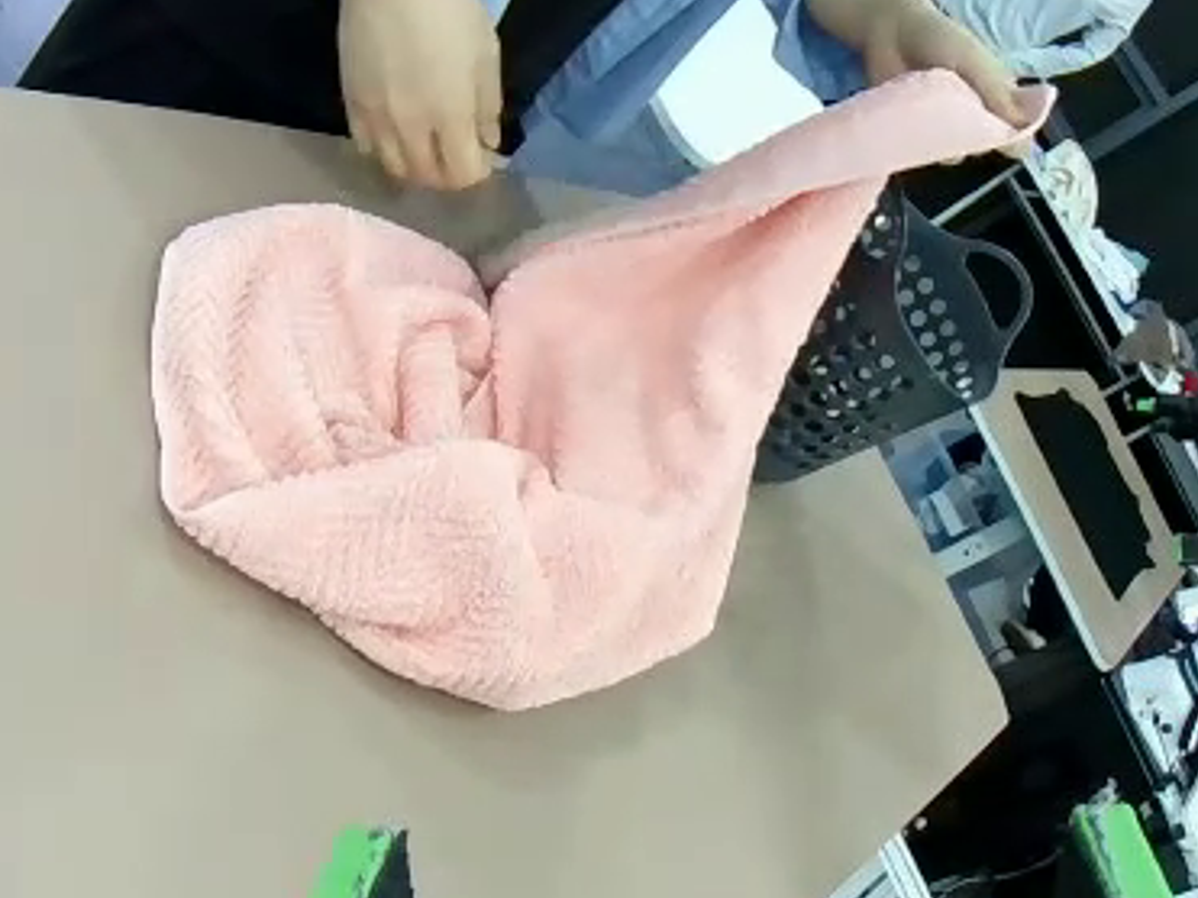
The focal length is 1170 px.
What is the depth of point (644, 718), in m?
0.703
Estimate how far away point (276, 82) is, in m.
0.666
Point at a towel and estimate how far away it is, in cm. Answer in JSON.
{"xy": [489, 450], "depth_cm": 56.8}
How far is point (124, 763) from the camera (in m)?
0.418
